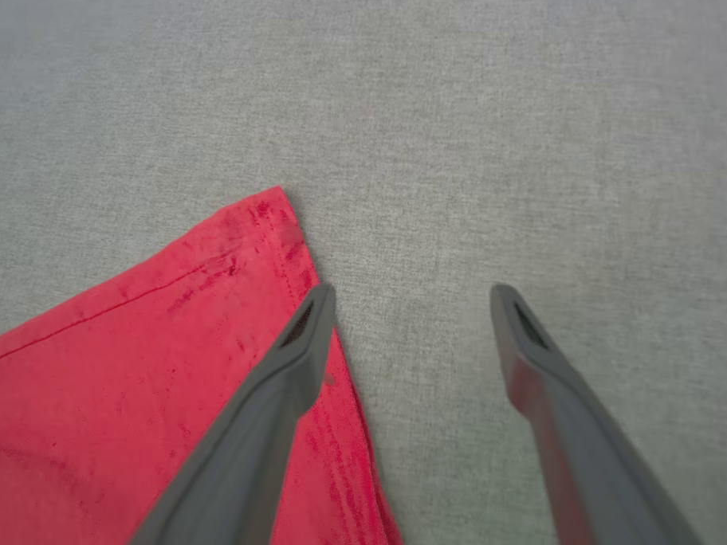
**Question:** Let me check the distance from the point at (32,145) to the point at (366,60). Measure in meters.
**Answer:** Looks like 0.204 meters.

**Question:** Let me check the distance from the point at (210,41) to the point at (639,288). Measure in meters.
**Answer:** Looks like 0.265 meters.

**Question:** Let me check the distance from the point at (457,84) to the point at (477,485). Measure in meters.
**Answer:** Looks like 0.178 meters.

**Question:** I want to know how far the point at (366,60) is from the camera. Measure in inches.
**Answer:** I'd estimate 8.1 inches.

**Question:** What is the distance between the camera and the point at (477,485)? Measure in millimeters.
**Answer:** That's 136 millimeters.

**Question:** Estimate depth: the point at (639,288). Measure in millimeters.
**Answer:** It's roughly 140 millimeters from the lens.

